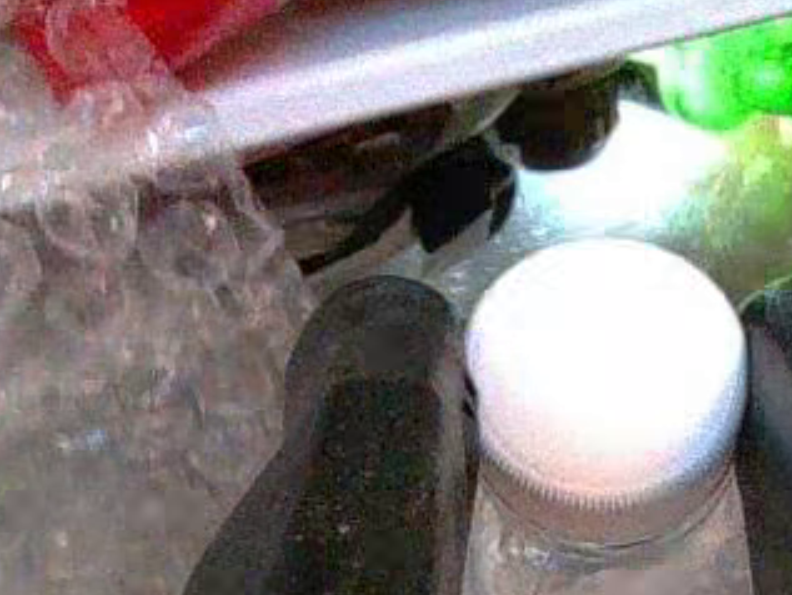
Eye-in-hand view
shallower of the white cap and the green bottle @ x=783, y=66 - the white cap
